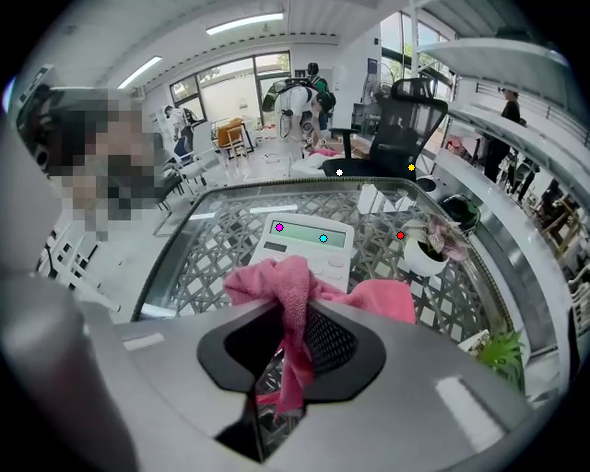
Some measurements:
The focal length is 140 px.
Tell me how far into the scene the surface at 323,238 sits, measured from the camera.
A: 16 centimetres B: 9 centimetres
A
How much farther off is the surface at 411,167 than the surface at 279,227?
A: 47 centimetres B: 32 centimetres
A
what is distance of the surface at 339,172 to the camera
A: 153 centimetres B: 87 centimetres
B
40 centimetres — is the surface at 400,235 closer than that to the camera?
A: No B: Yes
B
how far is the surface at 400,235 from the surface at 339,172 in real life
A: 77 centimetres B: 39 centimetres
A
